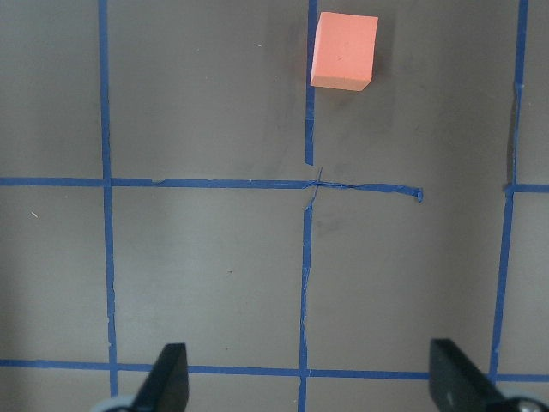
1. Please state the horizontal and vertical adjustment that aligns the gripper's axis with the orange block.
Right: 5 centimeters; up: 19 centimeters
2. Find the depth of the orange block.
40 centimeters
